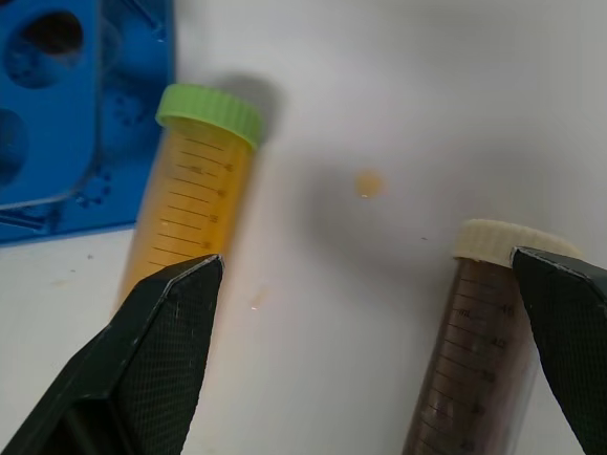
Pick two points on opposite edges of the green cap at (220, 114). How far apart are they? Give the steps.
Physical size ~ 3.3 cm
Opposite edges: (162, 100), (261, 125)
Size in the image = sqrt((261 - 162)**2 + (125 - 100)**2) = 102 px
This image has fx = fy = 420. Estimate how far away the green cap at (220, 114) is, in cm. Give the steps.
Depth = focal length * physical size / size in the image = 420 * 3.3 / 102 = 13.6 cm
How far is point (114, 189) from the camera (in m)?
0.16
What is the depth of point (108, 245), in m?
0.17
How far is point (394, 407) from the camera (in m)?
0.14
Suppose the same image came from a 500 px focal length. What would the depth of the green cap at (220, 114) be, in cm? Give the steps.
Depth = focal length * physical size / size in the image = 500 * 3.3 / 102 = 16.2 cm
